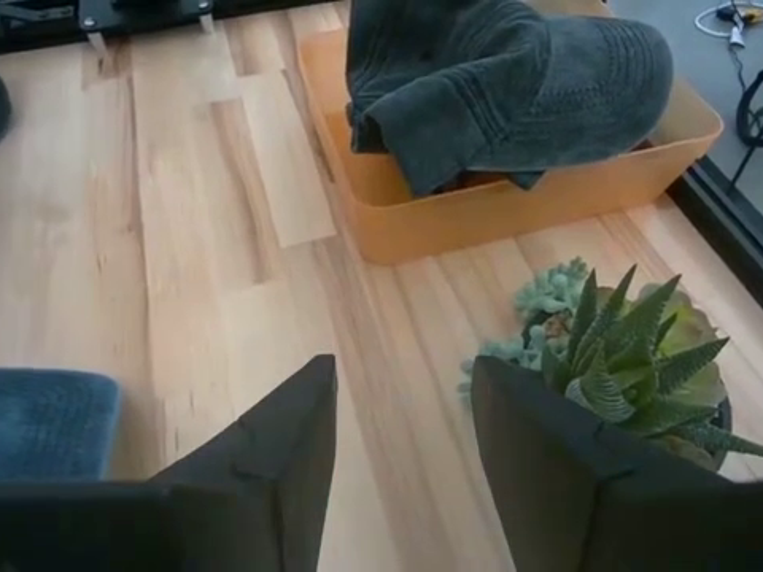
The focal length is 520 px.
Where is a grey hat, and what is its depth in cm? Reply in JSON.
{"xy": [507, 89], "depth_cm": 26.8}
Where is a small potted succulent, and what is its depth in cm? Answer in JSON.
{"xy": [620, 351], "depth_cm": 19.1}
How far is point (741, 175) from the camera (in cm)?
153.3
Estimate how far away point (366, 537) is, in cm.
25.9
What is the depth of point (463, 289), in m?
0.34
